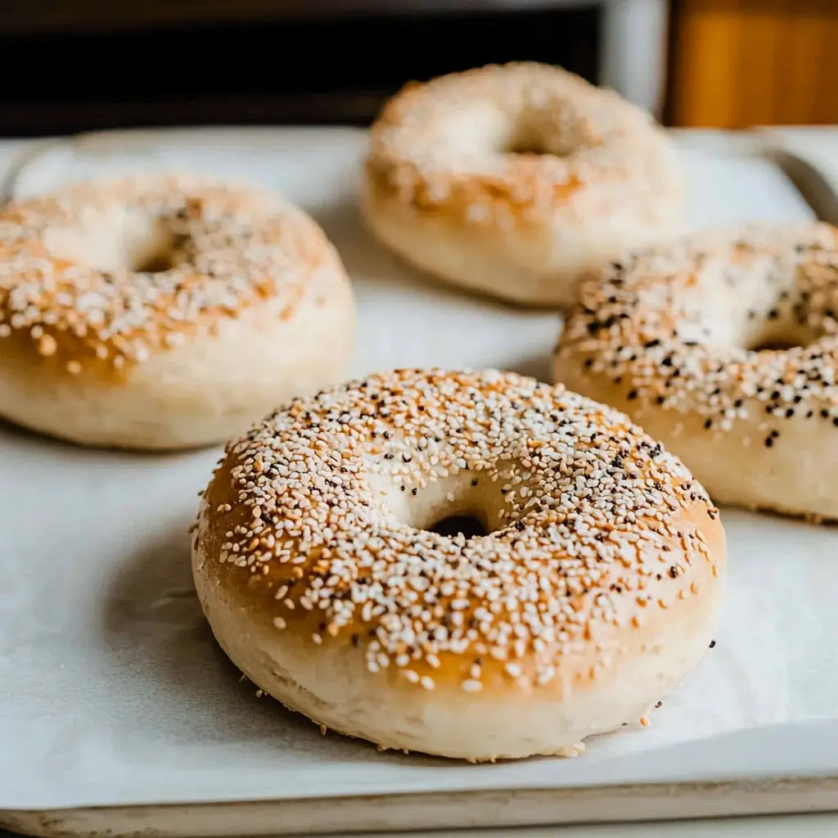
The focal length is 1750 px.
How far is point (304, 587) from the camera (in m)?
0.355
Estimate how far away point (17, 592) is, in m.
0.393
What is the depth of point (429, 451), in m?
0.395
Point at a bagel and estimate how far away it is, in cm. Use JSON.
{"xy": [460, 600], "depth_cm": 34.9}
